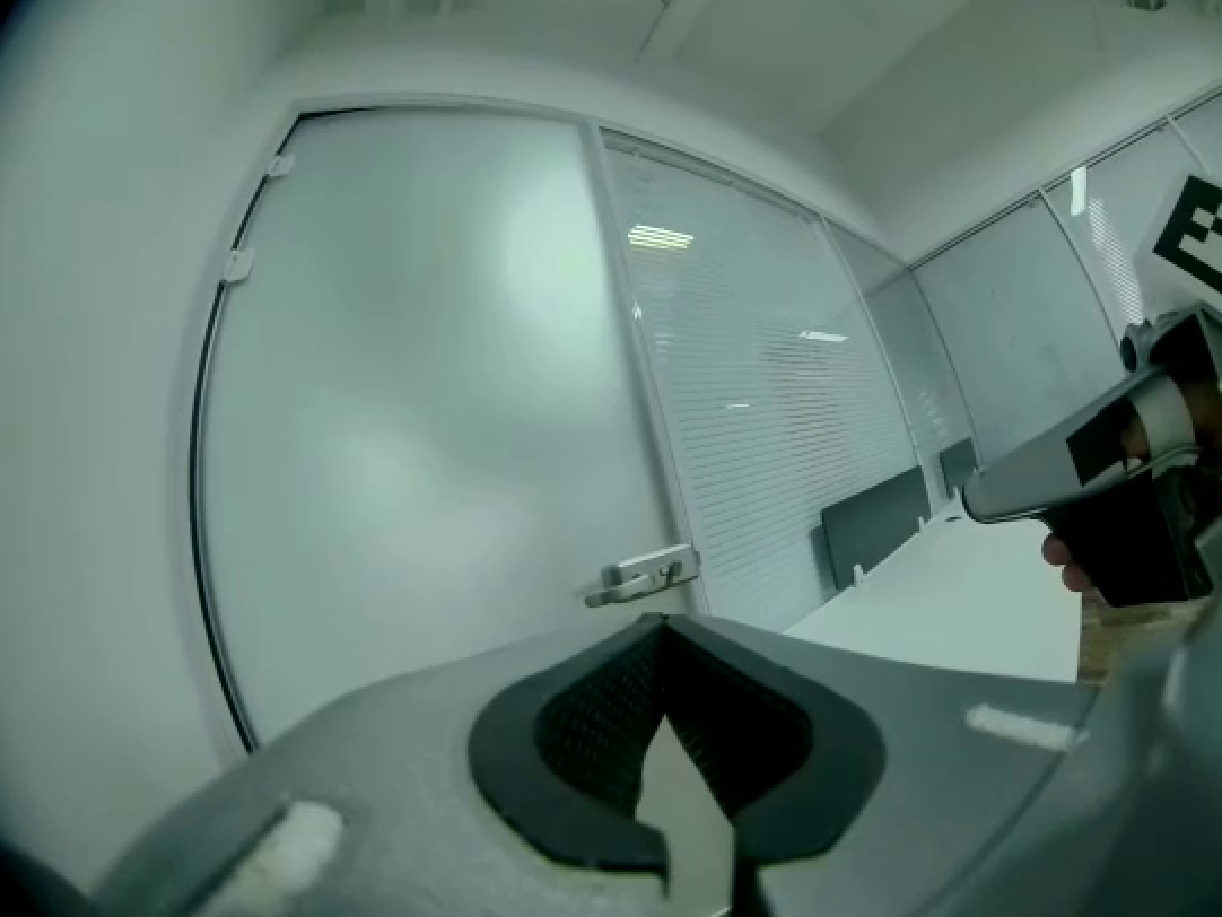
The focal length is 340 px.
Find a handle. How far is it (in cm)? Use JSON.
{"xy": [644, 581], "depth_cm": 59.4}
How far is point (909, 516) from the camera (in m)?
1.05
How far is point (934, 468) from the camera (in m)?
1.33
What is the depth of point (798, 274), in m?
1.15
